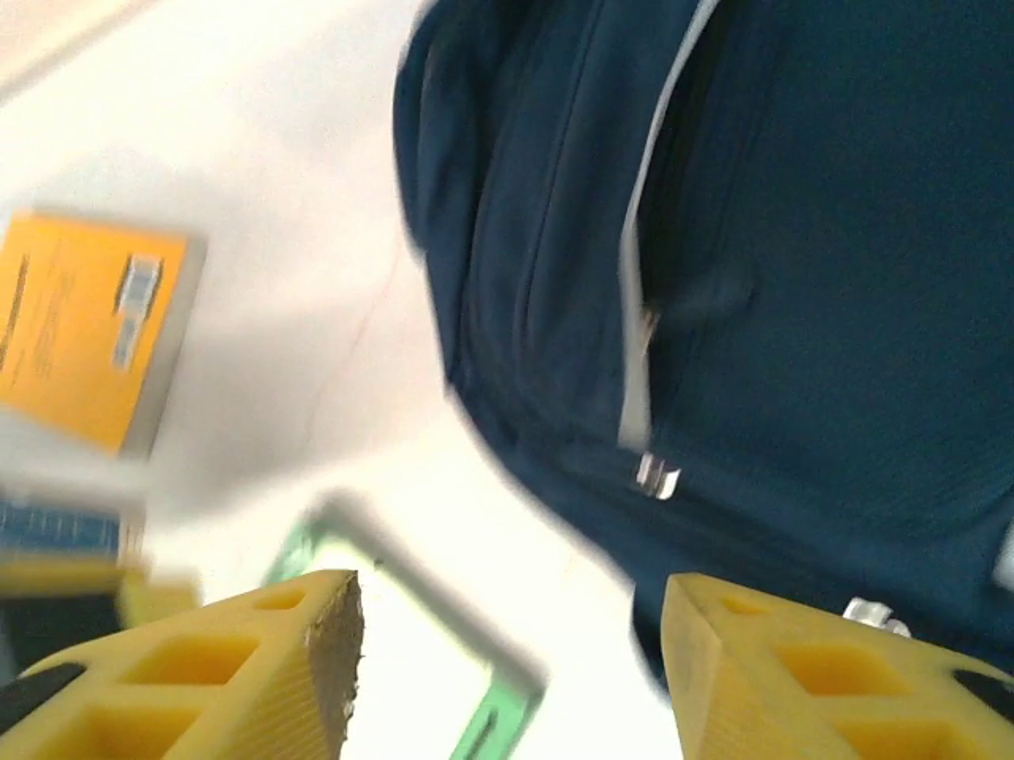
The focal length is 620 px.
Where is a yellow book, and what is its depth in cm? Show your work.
Pixel: (97, 293)
Edge pixels: (74, 435), (106, 224)
Size in the image = sqrt((106 - 74)^2 + (435 - 224)^2) = 213 px
Actual size ≈ 14.7 cm
Depth = focal length * actual size / size in the image = 620 * 14.7 / 213 = 42.8 cm
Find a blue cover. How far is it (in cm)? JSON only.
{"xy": [821, 391], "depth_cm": 17.3}
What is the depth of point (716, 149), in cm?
19.2
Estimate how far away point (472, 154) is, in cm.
22.9
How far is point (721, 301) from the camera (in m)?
0.185
